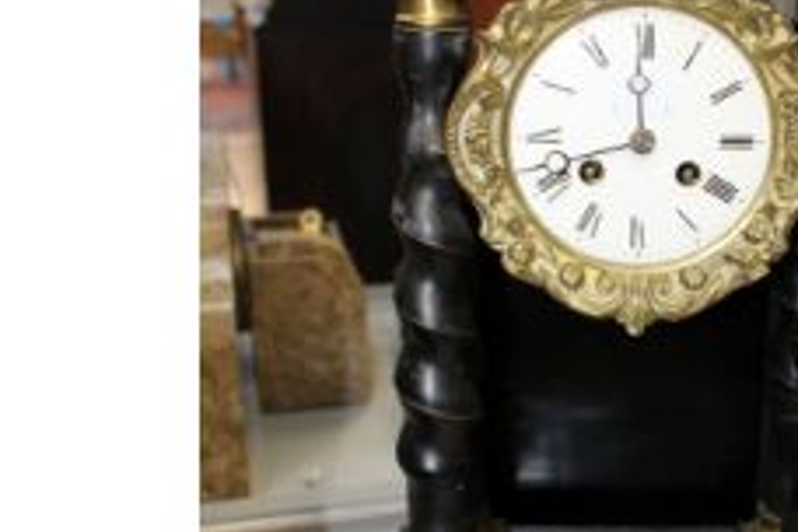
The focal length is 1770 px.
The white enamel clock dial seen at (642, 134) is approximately 9.4 cm in width.
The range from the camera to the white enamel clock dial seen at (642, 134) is 63.9 cm.
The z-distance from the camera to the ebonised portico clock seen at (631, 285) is 65.2 cm.
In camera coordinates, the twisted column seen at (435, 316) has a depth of 65.4 cm.
